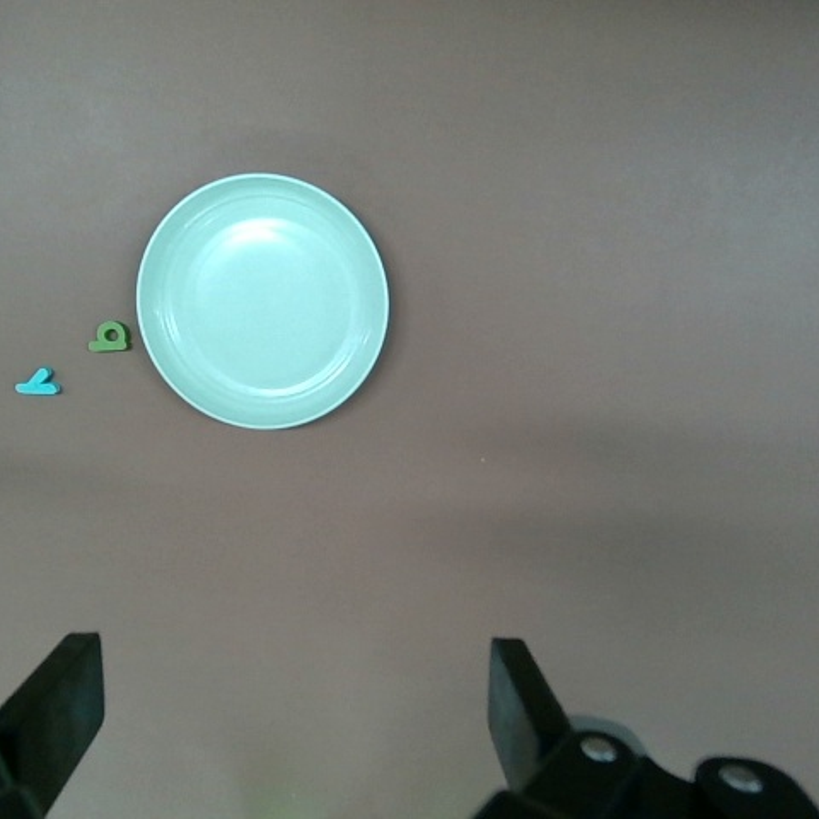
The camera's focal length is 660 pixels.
is the plate near (263, 306) on the gripper's right side
A. No
B. Yes
A. No
So how far away from us is the plate near (263, 306) in this picture?
A. 54.1 centimetres
B. 118.6 centimetres
A. 54.1 centimetres
